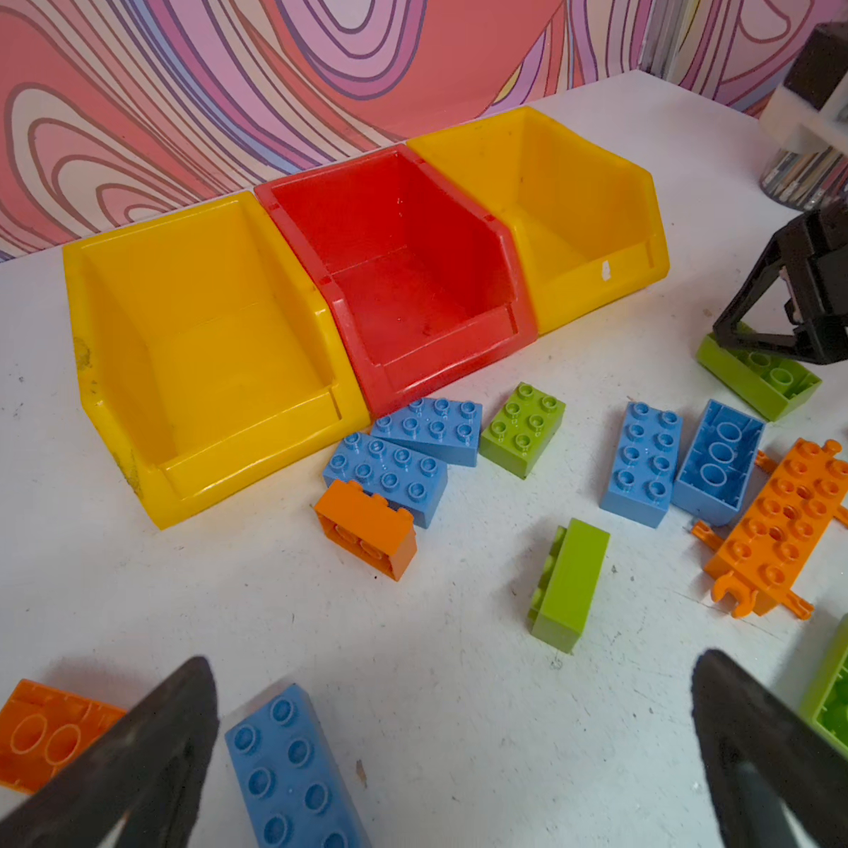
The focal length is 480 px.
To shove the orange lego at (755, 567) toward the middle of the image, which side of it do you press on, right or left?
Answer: right
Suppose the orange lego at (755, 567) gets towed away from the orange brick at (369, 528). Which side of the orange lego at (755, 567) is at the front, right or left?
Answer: right
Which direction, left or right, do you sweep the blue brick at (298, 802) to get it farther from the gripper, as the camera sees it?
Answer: left
